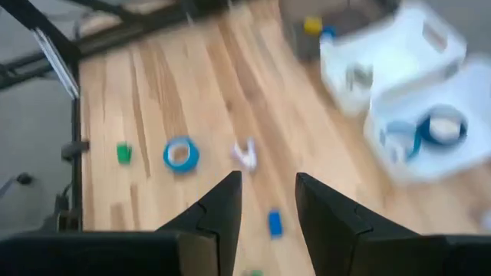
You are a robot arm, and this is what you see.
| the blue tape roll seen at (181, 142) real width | 61 millimeters |
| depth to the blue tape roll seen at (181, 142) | 463 millimeters |
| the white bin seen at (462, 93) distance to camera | 416 millimeters |
